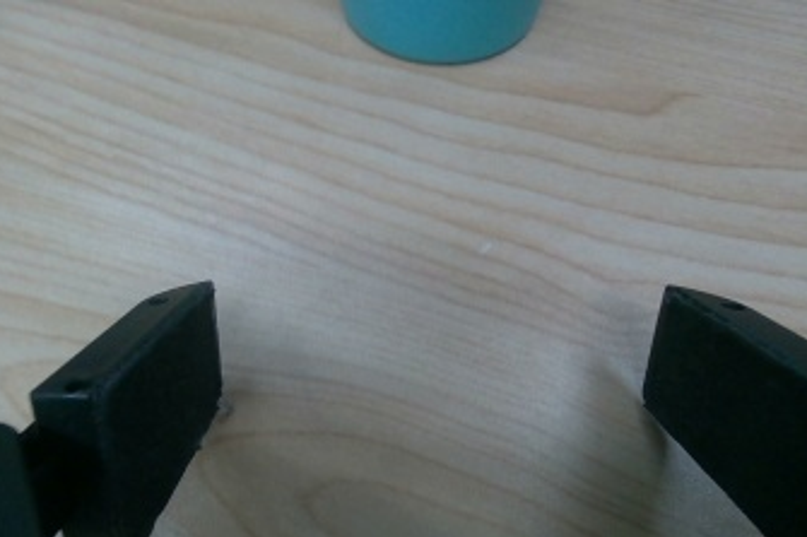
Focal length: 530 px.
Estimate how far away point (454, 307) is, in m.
0.109
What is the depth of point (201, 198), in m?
0.123
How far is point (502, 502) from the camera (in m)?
0.091
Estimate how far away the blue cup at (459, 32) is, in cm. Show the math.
Actual span ≈ 4.7 cm
Edge pixels: (357, 32), (526, 32)
Apparent span = 526 - 357 = 169 px
Distance from the camera = focal length * actual span / apparent span = 530 * 4.7 / 169 = 14.7 cm
